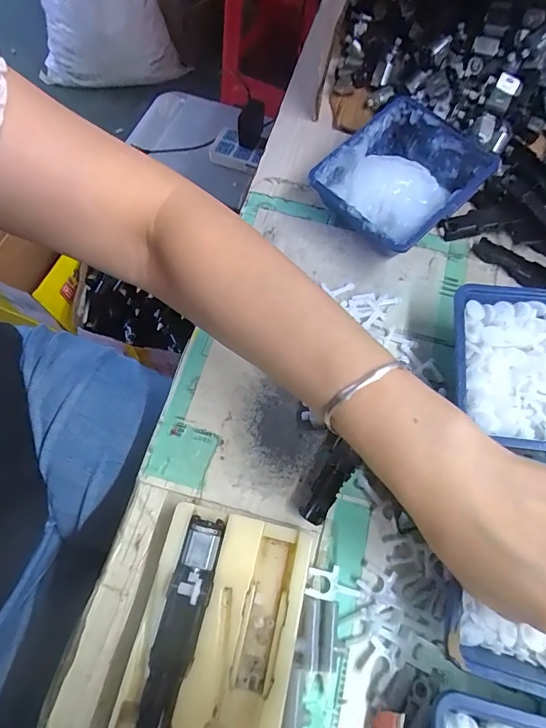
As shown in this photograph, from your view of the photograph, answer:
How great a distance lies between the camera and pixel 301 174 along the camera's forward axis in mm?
420

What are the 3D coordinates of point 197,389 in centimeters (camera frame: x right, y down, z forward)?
(-5.7, 2.0, 33.0)

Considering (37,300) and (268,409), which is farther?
(37,300)

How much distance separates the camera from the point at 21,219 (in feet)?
0.717

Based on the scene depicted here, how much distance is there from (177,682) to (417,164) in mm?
431

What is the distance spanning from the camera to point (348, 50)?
486 mm

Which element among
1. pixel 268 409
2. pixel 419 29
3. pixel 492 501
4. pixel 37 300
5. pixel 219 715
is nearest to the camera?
pixel 492 501

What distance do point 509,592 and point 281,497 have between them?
0.148 metres

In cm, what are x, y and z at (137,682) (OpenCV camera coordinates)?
(-7.4, 17.4, 23.8)

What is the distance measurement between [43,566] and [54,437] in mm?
113

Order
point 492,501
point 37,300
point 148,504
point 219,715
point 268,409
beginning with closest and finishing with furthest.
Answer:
point 492,501 < point 219,715 < point 148,504 < point 268,409 < point 37,300

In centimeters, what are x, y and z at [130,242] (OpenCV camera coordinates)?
(-8.0, -6.8, 24.4)

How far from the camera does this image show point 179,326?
0.656 m

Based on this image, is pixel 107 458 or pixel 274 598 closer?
pixel 274 598

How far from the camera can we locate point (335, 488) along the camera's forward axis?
294mm

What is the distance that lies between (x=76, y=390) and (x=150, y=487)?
12.5 centimetres

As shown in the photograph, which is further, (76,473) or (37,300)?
(37,300)

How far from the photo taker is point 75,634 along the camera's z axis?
266 millimetres

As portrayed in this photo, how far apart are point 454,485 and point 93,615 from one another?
230 mm

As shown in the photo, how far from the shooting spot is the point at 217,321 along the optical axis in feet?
0.808

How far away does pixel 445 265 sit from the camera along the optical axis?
15.38 inches

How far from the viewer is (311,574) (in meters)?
0.275

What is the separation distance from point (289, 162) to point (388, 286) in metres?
0.164
